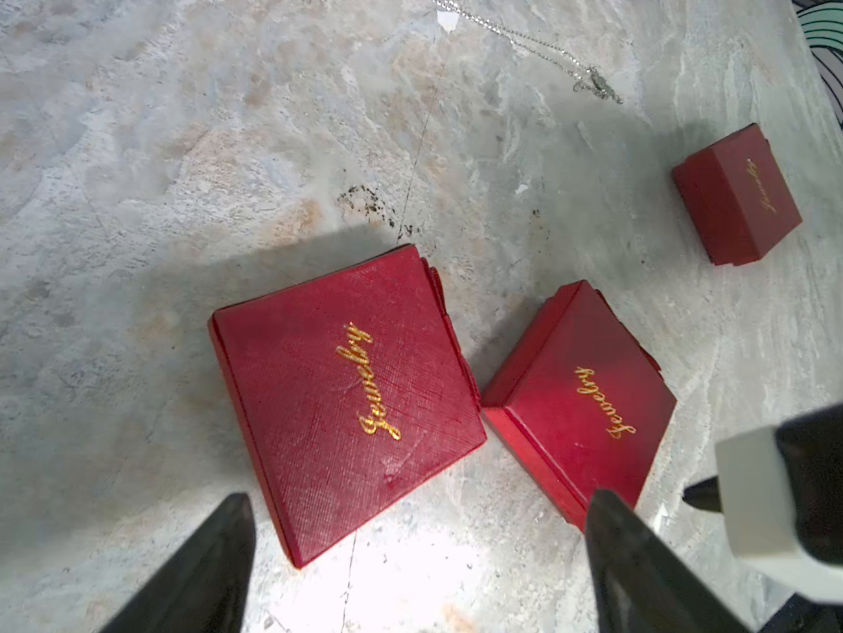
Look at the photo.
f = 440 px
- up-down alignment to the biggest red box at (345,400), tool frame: 2.8 cm down.
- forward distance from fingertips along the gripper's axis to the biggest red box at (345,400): 5.9 cm.
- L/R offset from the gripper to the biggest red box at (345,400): 2.8 cm left.
